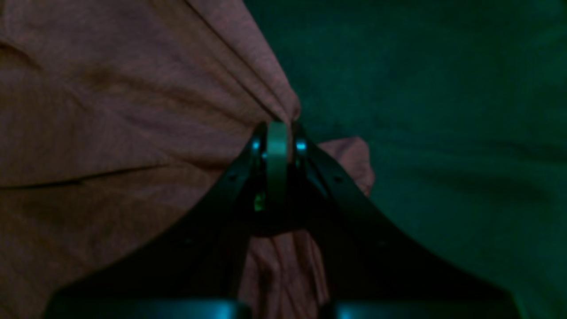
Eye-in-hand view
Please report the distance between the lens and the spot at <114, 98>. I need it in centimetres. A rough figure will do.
13

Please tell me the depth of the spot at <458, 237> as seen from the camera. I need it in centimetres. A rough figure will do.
16

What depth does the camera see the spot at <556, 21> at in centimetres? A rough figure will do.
15

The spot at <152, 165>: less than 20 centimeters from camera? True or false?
True.

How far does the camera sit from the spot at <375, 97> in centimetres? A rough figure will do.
15

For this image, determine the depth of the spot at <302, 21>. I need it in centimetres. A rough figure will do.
14

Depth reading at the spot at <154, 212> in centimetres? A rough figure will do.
13

